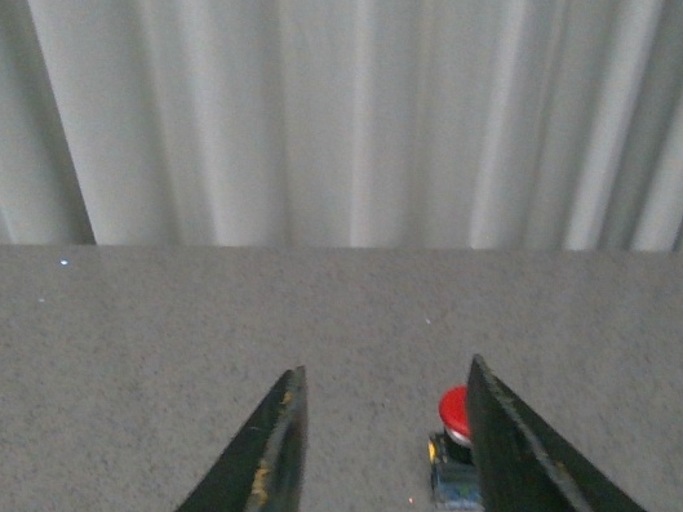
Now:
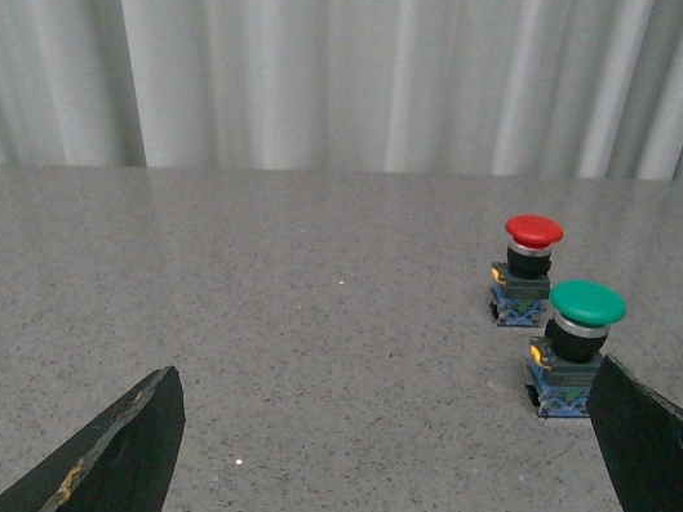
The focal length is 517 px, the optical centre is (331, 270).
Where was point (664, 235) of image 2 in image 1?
[656, 341]
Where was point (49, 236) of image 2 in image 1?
out of view
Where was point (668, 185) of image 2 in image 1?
[667, 258]
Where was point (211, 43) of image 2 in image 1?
[154, 113]
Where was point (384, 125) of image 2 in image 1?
[347, 197]
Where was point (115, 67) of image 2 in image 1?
[54, 141]
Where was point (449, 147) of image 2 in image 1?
[422, 216]
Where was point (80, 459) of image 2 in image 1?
on the gripper
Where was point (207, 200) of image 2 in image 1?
[149, 293]
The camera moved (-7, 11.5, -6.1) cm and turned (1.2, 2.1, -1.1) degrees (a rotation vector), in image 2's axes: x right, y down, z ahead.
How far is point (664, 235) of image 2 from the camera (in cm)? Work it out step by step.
In image 1: (656, 341)
Lens distortion: small
Without the rotation = (656, 341) rotated by (-1.2, -2.1, 1.1) degrees = (630, 356)
Disparity in y = 356 - 235 = 121 px
Pixels from centre = 356 - 270 = 86 px
Depth = (focal length · move down - pixels from centre · move ahead) / disparity = (517 · 11.5 - 86 · (-6.1)) / 121 = (5945.5 - (-524.6)) / 121 = 6470.1 / 121 = 53.5 cm
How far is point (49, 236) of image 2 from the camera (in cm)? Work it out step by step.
In image 1: out of view, so can't triangulate
Depth ≈ 51.7 cm
